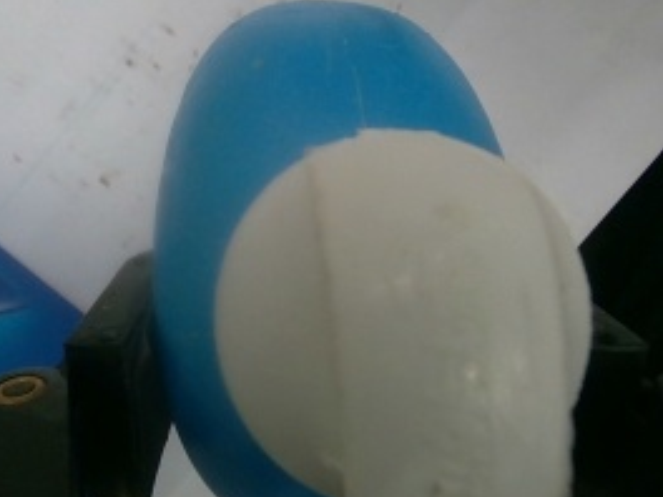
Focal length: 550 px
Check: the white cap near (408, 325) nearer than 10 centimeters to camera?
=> yes
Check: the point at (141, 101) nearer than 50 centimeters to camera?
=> yes
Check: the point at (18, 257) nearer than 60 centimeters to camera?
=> yes
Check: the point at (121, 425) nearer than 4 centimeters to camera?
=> no
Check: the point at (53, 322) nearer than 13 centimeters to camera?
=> no
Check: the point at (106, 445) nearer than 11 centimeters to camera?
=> yes
